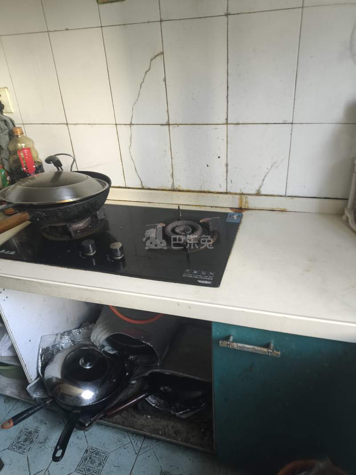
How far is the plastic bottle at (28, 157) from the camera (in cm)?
132.7
